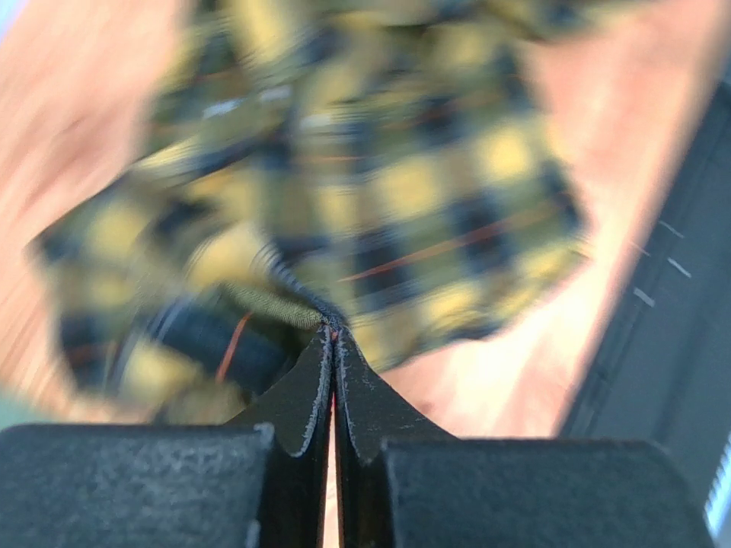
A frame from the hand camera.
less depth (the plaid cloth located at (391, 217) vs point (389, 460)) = point (389, 460)
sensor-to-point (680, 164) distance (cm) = 50.0
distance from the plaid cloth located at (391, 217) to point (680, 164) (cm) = 28.7
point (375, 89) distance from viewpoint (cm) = 51.2
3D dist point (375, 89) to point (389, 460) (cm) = 51.6
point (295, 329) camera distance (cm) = 46.8
